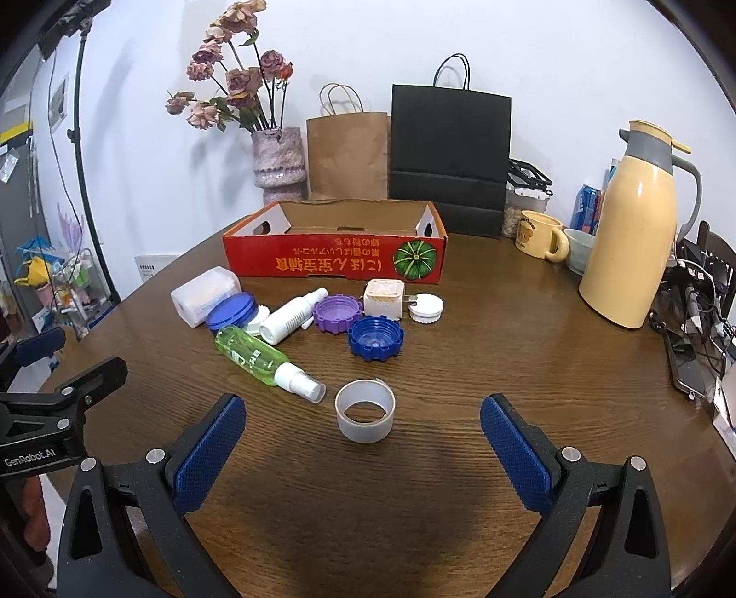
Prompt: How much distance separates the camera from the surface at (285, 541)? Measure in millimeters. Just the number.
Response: 129

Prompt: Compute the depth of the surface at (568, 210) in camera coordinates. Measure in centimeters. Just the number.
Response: 57.1

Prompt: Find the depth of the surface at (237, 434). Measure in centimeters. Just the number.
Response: 9.3

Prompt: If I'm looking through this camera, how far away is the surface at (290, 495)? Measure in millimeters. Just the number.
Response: 158

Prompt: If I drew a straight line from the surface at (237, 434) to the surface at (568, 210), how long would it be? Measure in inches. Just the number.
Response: 32.4

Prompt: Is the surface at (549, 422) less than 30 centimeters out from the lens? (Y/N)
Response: Y

